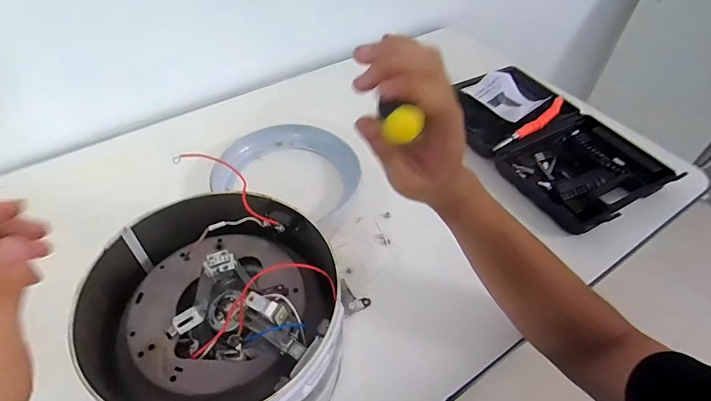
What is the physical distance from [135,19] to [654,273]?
169.5cm

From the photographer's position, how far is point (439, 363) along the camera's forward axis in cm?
53.2

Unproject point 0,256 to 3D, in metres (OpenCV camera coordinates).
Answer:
(-0.188, 0.030, 0.224)

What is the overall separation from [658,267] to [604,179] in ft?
3.429

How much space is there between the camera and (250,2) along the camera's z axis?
0.999 m

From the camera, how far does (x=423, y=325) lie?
541 mm

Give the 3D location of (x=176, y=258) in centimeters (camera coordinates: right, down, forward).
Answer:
(-16.8, 5.4, 39.6)

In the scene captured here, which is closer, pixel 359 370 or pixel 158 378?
pixel 158 378

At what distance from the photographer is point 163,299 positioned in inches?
14.54

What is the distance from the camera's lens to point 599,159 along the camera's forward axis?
1.979 feet

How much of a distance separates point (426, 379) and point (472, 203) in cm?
27.8

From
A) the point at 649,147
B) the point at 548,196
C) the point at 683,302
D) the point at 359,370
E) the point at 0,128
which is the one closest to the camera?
the point at 359,370

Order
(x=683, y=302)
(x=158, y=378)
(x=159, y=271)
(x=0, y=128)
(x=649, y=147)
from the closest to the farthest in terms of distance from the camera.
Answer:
1. (x=158, y=378)
2. (x=159, y=271)
3. (x=649, y=147)
4. (x=0, y=128)
5. (x=683, y=302)

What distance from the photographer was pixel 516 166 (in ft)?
2.021

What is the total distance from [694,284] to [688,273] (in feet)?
0.123

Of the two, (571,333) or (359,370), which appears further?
(359,370)

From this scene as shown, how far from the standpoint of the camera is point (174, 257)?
0.398 m

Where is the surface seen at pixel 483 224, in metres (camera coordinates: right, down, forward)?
(0.112, 0.021, 0.370)

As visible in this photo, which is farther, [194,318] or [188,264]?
[188,264]

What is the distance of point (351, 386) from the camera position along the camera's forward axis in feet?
1.696

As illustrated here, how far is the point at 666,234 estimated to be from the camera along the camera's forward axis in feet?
4.427

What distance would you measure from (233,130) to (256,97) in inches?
2.65

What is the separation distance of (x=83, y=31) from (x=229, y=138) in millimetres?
473
